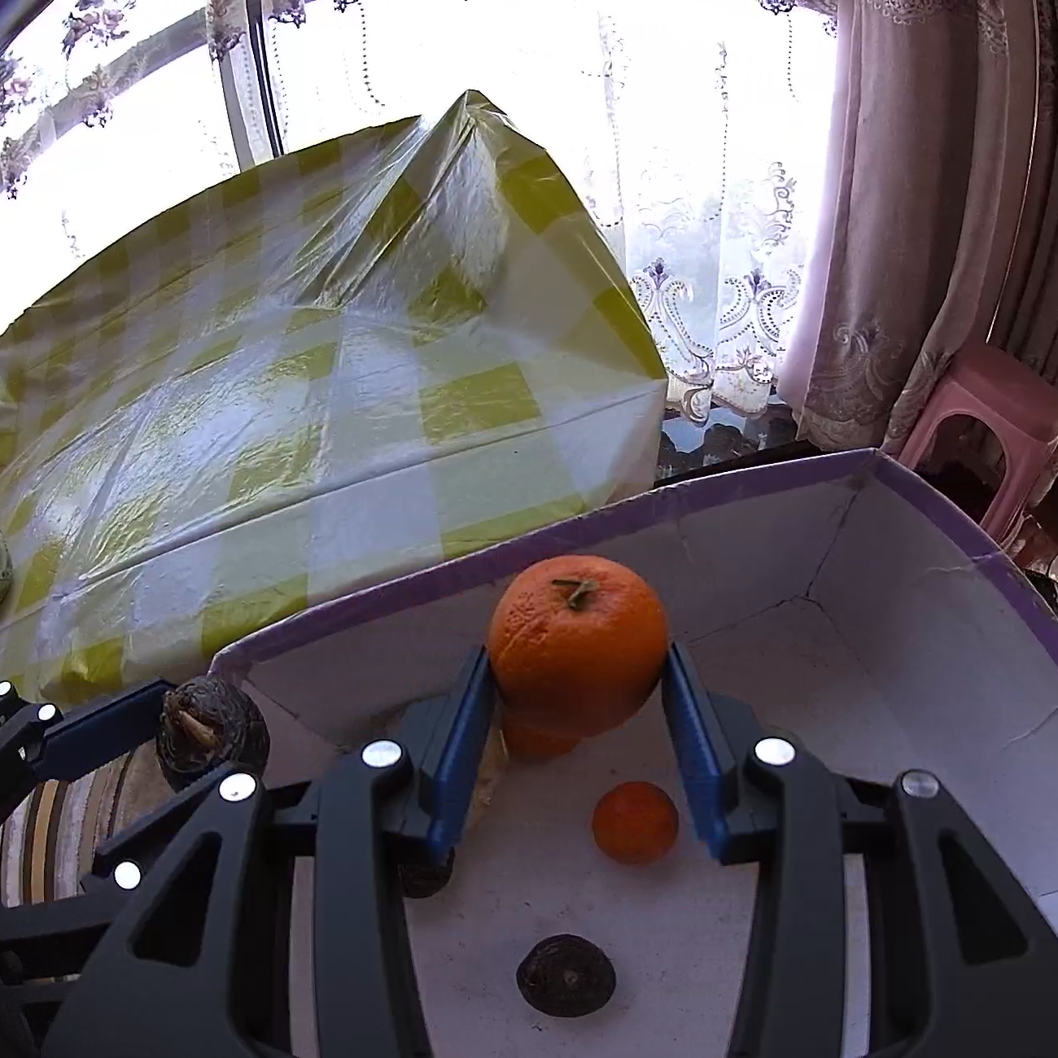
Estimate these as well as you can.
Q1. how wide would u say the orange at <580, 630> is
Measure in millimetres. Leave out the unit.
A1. 40

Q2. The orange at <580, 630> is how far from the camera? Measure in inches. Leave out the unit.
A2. 4.1

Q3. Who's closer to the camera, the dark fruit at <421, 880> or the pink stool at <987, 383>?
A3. dark fruit

